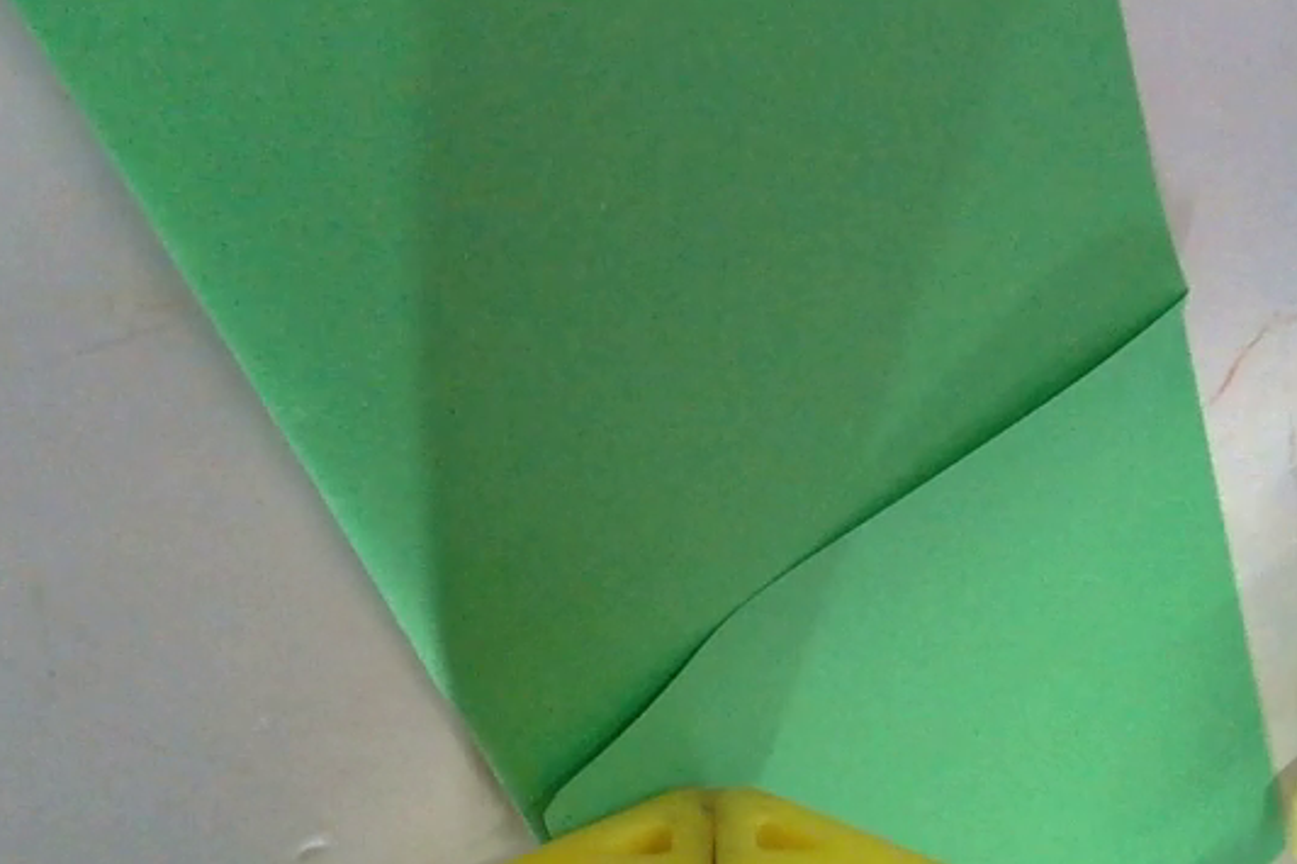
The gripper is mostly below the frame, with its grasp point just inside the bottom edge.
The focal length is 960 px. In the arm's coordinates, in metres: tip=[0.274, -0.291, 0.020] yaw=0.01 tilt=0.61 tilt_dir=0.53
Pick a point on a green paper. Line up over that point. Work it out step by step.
Green paper: pixel (723, 339)
Spot straight below the gripper: (701, 827)
Gap right in the picture: about 0.001 m
Gap up in the picture: about 0.048 m
Picture right, in the arm's axes = (cos(yaw), sin(yaw)) = (cos(0.01), sin(0.01)) = (1.000, 0.010)
Picture up, in the arm's axes = (-sin(yaw), cos(yaw)) = (-0.010, 1.000)
Move = gap right * picture right + gap up * picture up = 0.001 * (1.000, 0.010) + 0.048 * (-0.010, 1.000) = (0.001, 0.048) m
New position = tip + move = (0.274, -0.291) + (0.001, 0.048) = (0.275, -0.243) m
Length of the move = sqrt(0.001^2 + 0.048^2) = 0.048 m
Lined up to begin with (within 0.02 m)? 0.048 >= 0.02, so no
